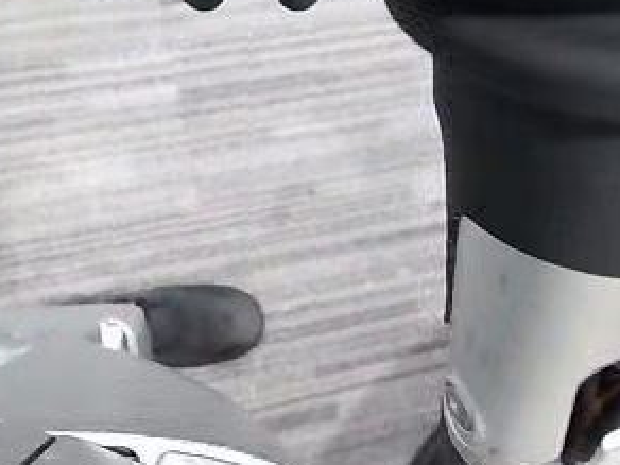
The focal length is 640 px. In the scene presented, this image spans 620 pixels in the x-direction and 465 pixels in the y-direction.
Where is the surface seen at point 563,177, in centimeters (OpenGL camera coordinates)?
(2.3, 0.5, -6.0)

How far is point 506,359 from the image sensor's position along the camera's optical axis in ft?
0.274

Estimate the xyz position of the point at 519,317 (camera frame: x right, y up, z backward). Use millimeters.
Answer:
(24, -9, -77)

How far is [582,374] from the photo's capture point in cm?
7.9

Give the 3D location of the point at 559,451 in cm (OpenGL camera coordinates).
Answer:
(3.3, -2.8, -9.1)

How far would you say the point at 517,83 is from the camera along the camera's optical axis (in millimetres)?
56

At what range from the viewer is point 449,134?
66mm

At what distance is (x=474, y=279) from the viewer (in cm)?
7.9

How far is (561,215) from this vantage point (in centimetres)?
6.3

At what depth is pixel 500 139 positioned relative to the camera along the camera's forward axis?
6.1cm

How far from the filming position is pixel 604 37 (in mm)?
51

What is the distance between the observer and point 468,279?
0.080 m
